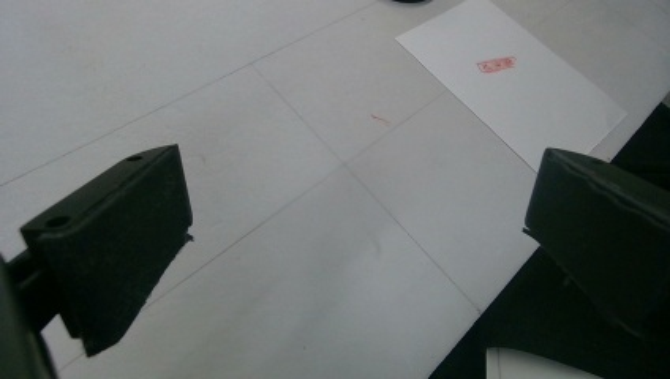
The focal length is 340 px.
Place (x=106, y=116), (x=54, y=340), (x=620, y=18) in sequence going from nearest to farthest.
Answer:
(x=54, y=340) < (x=106, y=116) < (x=620, y=18)

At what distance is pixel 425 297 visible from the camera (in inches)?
6.85

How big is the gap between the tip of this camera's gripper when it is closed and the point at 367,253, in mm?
82

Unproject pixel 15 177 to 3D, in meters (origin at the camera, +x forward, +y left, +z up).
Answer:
(0.167, 0.157, 0.006)

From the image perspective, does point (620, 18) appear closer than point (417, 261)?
No

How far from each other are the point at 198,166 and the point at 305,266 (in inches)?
3.11

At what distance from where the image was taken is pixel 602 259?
0.070m

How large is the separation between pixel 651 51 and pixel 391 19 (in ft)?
0.751

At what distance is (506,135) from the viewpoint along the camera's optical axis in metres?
0.227

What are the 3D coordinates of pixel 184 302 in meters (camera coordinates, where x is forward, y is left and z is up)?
(0.156, 0.069, -0.051)

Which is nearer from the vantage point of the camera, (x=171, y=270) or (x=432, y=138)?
(x=171, y=270)

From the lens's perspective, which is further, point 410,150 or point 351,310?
point 410,150

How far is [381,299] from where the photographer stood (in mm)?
170

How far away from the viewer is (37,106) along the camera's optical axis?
185 mm

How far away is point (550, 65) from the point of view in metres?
0.263

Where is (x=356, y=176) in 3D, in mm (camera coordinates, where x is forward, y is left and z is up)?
(198, -12, 8)

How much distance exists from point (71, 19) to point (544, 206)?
0.903ft

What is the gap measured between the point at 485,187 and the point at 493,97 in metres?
0.074

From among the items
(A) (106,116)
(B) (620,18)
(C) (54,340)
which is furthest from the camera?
(B) (620,18)

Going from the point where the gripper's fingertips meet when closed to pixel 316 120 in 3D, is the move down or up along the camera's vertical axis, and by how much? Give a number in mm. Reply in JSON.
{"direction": "up", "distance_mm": 37}

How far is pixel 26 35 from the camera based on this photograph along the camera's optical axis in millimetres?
203

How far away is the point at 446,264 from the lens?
18.3 centimetres

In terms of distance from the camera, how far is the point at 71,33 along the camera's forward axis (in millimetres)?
209

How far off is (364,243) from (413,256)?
27 mm

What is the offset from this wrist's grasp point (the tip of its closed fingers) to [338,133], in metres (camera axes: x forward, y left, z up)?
(0.100, 0.002, 0.029)

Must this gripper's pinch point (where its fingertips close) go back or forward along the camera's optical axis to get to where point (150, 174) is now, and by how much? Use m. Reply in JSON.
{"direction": "back", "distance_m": 0.035}

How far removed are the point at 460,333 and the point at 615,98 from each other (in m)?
0.226
